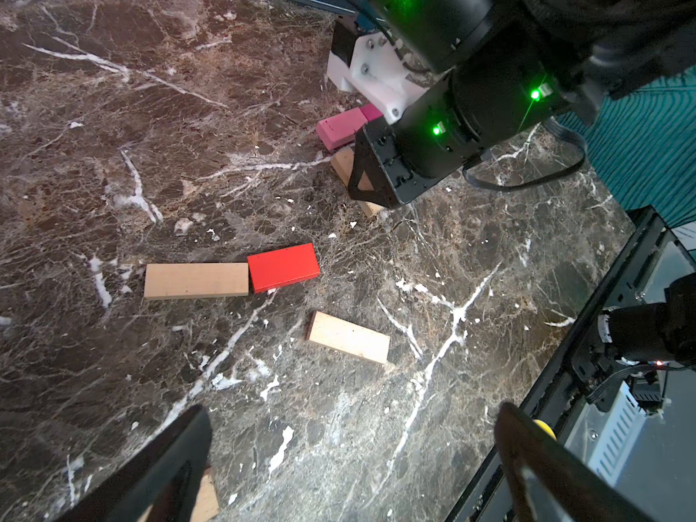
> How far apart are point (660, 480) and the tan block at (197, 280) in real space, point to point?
Approximately 56.4 centimeters
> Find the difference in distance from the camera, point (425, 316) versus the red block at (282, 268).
Approximately 5.2 centimeters
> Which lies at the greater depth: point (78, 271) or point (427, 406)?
Point (427, 406)
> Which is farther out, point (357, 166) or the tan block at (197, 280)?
Point (357, 166)
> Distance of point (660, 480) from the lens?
Approximately 35.7 centimeters
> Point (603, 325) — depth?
Approximately 38.1 centimeters
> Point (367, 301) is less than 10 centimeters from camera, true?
No
